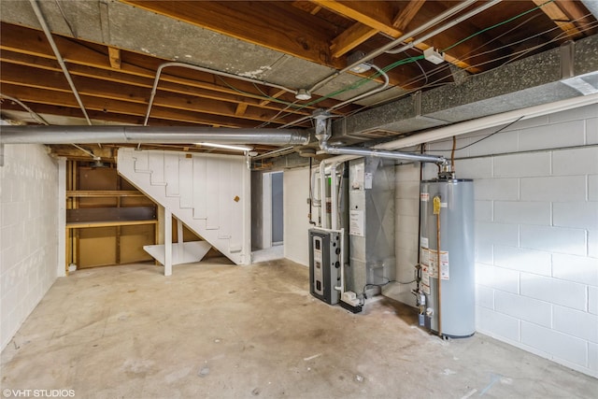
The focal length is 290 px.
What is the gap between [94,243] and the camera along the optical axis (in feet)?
17.6

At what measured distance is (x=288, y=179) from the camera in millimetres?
5875

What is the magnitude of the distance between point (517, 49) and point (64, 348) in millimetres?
4167

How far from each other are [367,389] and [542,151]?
2.27 metres

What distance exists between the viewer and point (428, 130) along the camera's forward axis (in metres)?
2.78

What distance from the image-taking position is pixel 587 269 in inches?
81.9

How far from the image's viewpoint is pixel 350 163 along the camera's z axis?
339 centimetres

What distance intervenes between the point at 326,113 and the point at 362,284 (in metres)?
1.98

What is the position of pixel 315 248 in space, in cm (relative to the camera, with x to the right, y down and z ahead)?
(21, 62, 365)

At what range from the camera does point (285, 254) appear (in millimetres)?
5953

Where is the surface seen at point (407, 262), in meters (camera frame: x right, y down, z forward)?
(1.32, 0.76, 3.45)

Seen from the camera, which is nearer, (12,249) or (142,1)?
(142,1)

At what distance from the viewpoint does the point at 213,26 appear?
1.34m

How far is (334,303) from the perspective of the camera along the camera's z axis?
3439 millimetres

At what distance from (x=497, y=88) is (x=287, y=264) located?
435 centimetres

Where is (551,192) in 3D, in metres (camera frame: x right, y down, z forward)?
(1.99, -0.06, 2.24)

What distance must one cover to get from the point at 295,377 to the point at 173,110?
2.70 m

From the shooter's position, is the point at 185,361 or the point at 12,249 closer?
the point at 185,361

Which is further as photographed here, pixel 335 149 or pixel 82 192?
pixel 82 192

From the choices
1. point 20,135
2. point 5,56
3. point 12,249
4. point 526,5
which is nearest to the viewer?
point 526,5

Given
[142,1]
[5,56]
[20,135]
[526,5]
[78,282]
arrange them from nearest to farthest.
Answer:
[142,1]
[526,5]
[5,56]
[20,135]
[78,282]

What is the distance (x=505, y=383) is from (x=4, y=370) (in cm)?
374

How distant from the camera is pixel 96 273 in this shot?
4875 mm
